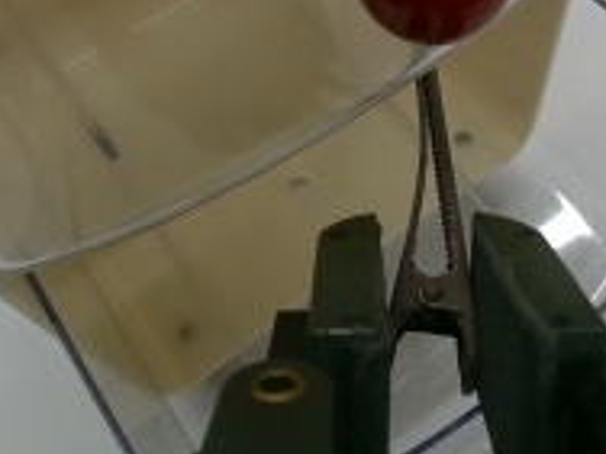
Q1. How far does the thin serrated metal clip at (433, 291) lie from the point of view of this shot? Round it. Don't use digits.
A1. Ten centimetres

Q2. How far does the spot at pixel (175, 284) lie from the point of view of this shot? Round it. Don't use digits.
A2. Nineteen centimetres

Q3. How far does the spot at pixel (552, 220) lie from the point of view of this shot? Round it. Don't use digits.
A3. Twenty-one centimetres

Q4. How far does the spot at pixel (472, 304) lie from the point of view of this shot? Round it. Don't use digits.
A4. Ten centimetres

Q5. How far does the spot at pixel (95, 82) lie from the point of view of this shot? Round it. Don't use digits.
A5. Twenty-three centimetres

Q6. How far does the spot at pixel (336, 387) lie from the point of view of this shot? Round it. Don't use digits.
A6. Eight centimetres

